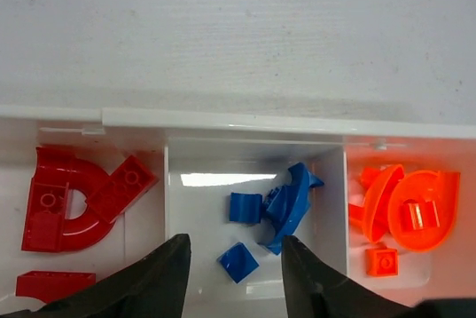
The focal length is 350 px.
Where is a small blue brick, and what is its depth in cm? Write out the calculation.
Pixel: (238, 262)
Opposite edges: (228, 249), (248, 275)
Size in the image = √((248 - 228)² + (275 - 249)²) = 33 px
Actual size ≈ 1.8 cm
Depth = focal length × actual size / size in the image = 350 × 1.8 / 33 = 19.1 cm
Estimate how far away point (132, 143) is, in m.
0.155
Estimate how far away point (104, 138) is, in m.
0.147
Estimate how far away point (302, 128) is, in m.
0.146
